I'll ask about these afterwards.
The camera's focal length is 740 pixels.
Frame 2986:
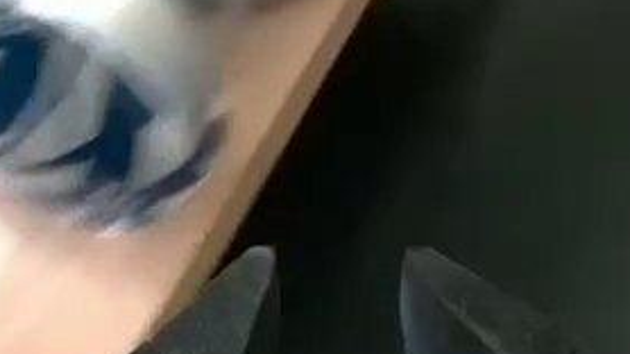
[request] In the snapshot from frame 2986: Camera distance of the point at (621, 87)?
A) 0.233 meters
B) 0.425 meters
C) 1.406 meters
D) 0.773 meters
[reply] A
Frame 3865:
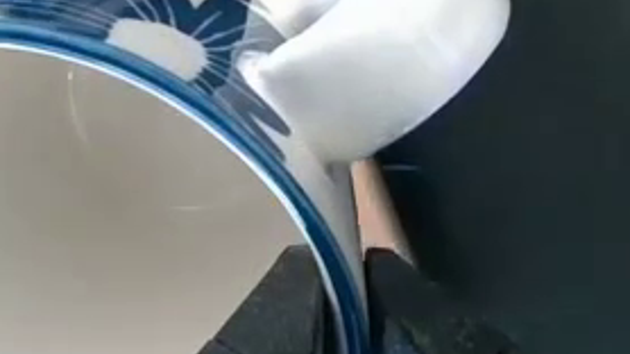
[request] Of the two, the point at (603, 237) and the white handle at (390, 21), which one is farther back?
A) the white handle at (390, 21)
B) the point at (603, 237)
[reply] B
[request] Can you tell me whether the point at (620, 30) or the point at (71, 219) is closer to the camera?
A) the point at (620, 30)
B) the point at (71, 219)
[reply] B
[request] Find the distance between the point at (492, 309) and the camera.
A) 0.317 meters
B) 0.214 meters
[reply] A
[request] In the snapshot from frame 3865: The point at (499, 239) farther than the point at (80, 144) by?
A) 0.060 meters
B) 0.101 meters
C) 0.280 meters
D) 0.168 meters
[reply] D
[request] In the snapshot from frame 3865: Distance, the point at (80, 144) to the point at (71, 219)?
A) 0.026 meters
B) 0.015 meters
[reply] B
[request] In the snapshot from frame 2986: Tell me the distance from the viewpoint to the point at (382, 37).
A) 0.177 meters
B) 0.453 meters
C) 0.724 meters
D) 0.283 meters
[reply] D
